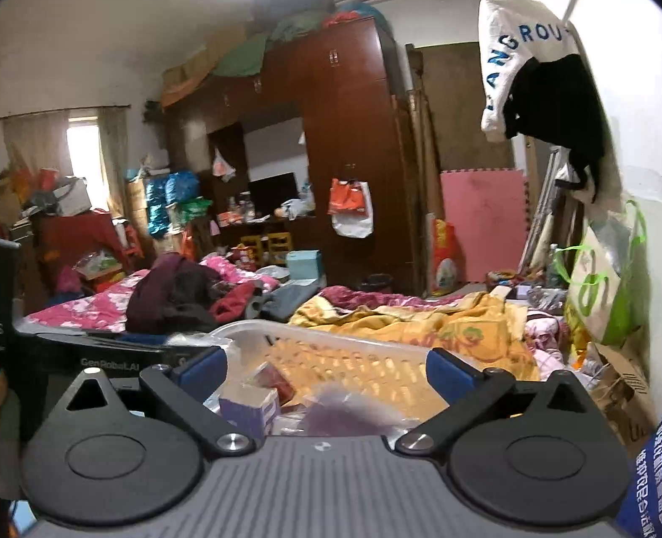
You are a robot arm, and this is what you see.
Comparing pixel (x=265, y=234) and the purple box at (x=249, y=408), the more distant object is pixel (x=265, y=234).
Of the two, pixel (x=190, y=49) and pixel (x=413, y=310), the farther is pixel (x=190, y=49).
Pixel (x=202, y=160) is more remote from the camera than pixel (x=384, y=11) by 0.83 meters.
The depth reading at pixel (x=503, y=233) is 2.32 meters.
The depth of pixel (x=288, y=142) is 3.07 meters.
